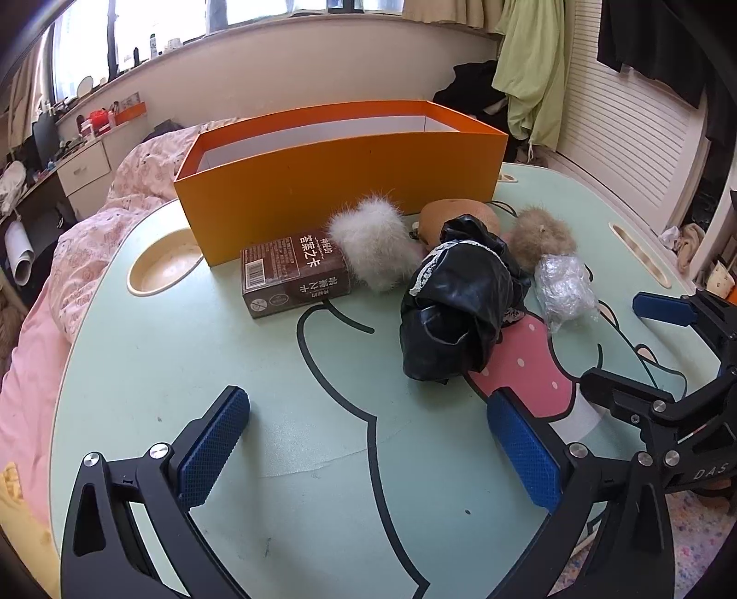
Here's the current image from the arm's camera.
Operator: What distance is the open orange box @ (341, 180) from the camera at, in meters? Leave out the unit.
Robot: 0.159
Operator: What is the distance between the camera and the spot at pixel (242, 110), in meters? Leave out the unit.
Robot: 1.032
Operator: Find a brown carton and give the pixel.
Robot: (295, 277)
Operator: Guess how far the white fluffy scrunchie is from the lens. I need it in meters. Leave out the unit.
Robot: 0.126
